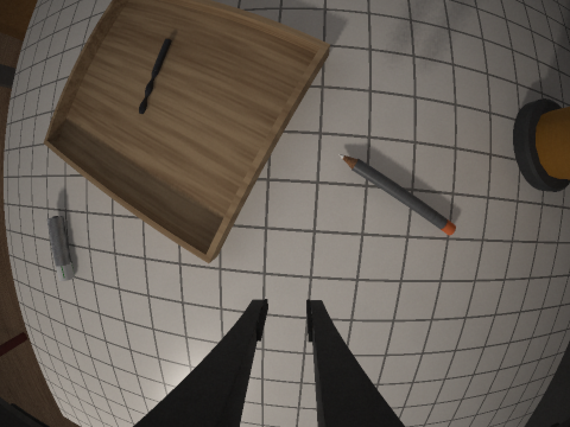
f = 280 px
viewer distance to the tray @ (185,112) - 8in
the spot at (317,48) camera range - 7in
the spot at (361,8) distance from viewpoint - 7in
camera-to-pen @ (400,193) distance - 8in
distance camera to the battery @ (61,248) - 9in
